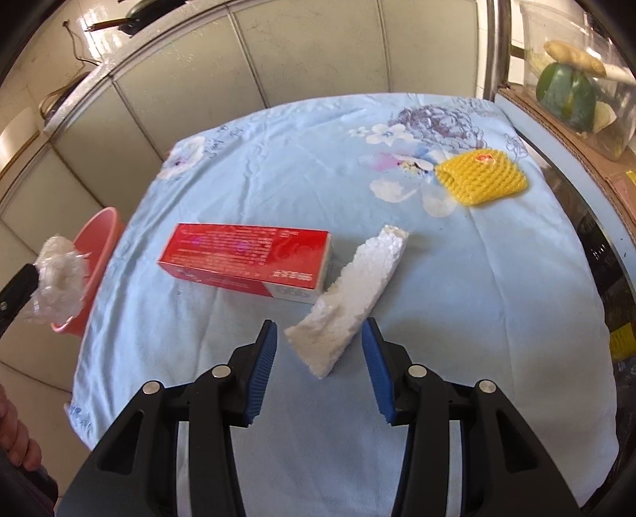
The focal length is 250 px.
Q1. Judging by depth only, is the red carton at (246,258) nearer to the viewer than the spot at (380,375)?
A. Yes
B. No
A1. B

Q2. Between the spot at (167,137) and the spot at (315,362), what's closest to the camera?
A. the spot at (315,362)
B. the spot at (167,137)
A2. A

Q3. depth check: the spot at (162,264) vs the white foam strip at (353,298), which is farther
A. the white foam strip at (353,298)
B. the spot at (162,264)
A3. B

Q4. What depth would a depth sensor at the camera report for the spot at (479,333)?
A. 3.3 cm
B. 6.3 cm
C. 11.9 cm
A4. C

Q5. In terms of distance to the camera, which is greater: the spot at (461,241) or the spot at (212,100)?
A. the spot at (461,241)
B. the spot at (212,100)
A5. B

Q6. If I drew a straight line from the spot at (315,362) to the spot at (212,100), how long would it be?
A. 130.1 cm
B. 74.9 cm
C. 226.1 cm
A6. B

